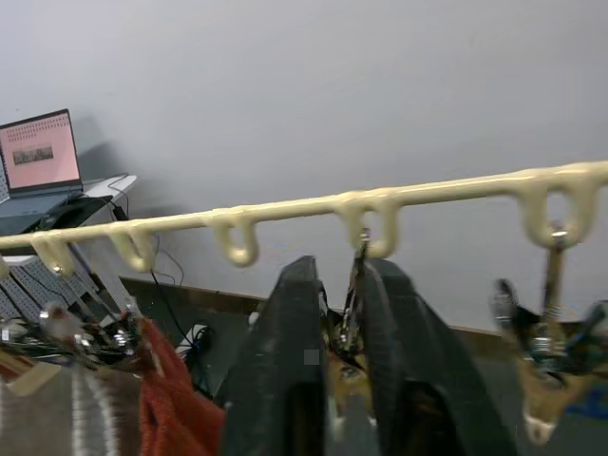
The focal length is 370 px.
Q1. Point (101, 432) — depth? Give it in centimeters.
A1. 14

Q2. Range to point (391, 339)? Give it in centimeters.
A2. 7

Q3. Is point (7, 394) located more distant from the camera compared to point (522, 70)?
A3. no

Q4. does the camera sit more than 25 cm from point (43, 374)
A4. no

